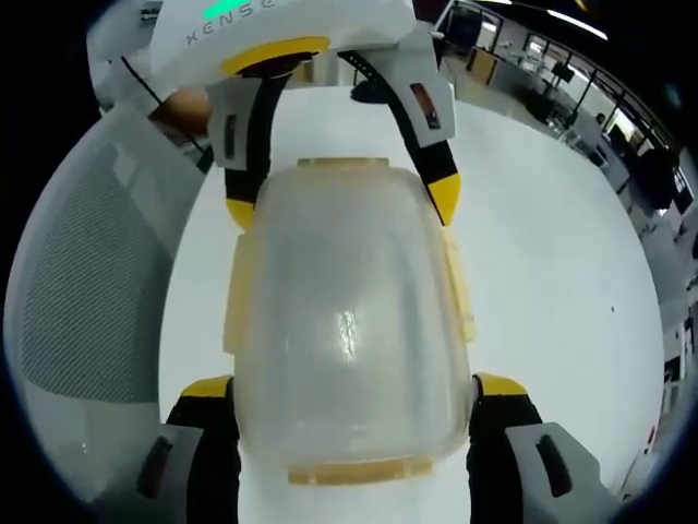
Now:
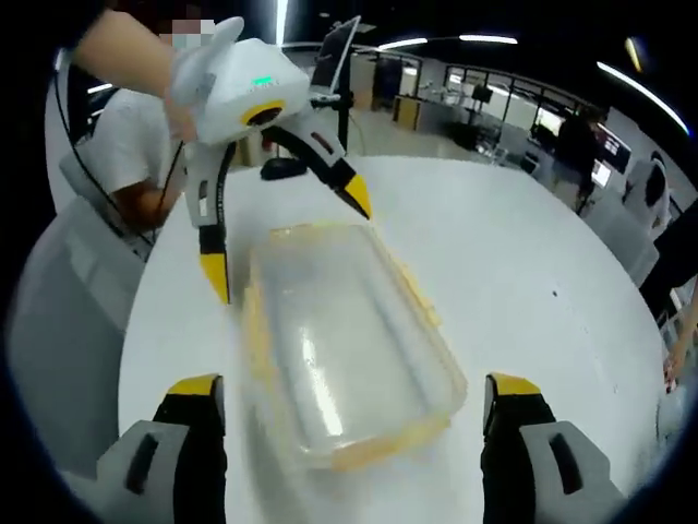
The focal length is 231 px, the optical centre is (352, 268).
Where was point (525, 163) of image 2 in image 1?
[594, 156]
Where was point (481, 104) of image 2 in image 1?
[559, 80]
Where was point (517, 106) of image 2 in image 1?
[595, 96]
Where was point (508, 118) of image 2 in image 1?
[584, 103]
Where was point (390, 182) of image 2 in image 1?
[491, 138]
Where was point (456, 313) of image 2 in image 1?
[547, 300]
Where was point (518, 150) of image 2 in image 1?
[590, 140]
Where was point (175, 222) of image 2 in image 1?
hidden
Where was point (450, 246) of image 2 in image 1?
[547, 227]
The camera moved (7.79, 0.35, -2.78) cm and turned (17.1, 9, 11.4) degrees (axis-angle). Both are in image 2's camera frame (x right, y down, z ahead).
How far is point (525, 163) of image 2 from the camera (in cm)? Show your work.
In image 1: (594, 156)
Lens distortion: too large to triangulate
Depth ≈ 208.5 cm
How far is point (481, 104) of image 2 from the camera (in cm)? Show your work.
In image 1: (559, 80)
Lens distortion: too large to triangulate
Depth ≈ 300.4 cm
